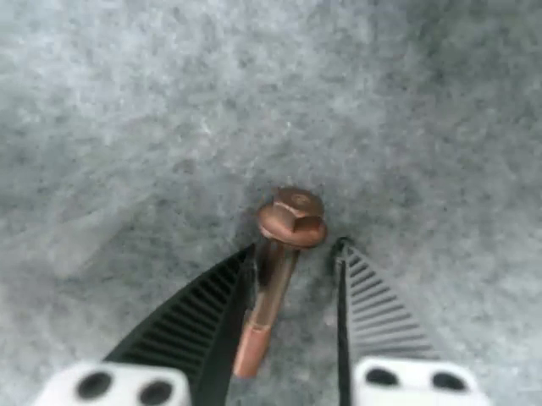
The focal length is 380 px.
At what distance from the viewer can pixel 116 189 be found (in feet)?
0.41

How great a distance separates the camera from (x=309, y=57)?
0.10 m

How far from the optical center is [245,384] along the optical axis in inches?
5.95

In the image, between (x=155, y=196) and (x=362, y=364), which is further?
(x=155, y=196)

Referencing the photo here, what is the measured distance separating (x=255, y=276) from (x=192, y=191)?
0.111ft

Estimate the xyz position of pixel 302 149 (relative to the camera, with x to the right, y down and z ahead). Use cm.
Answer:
(1.0, -1.6, 11.4)

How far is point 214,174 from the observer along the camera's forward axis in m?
0.12

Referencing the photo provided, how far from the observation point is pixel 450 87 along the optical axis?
0.10 metres

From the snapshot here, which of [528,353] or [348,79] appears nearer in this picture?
[348,79]

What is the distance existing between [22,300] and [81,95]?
0.257 feet

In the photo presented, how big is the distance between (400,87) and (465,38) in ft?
0.07

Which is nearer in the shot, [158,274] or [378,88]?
[378,88]

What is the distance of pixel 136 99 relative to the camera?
11.0 centimetres

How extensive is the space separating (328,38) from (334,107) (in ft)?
0.06

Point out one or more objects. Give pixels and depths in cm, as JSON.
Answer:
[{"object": "copper hex-head bolt", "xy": [284, 255], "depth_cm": 12.0}]

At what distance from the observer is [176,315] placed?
0.322 feet

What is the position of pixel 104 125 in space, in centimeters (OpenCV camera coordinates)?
(-5.0, -2.3, 11.5)

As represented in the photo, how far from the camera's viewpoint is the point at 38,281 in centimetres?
13.4
